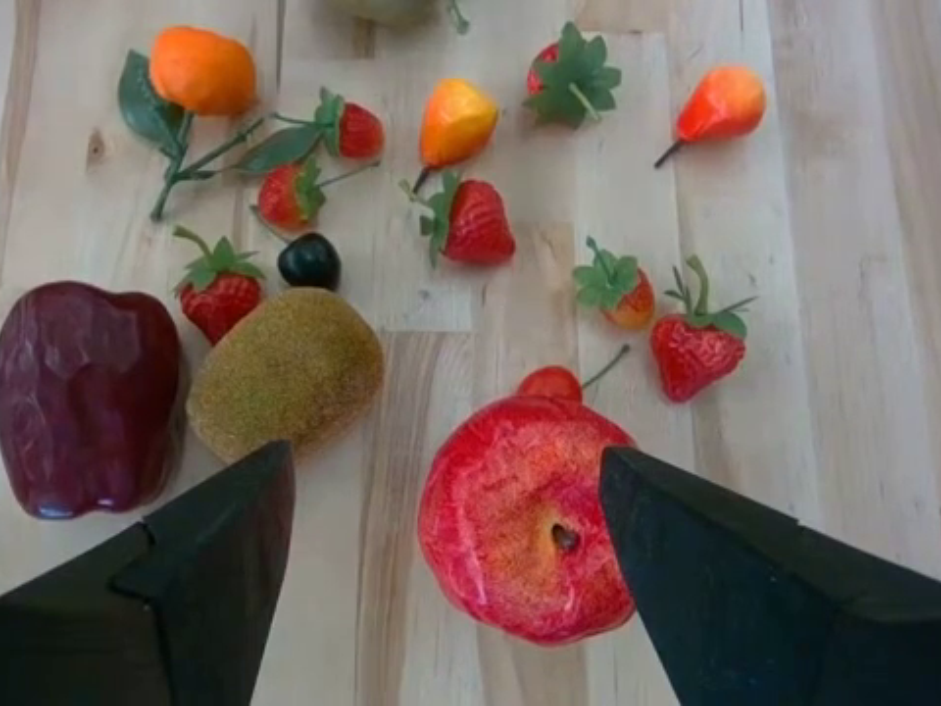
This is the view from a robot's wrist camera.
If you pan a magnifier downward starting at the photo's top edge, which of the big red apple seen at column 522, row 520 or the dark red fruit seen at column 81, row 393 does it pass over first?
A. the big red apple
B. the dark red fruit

B

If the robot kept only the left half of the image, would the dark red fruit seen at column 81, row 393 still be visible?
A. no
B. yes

B

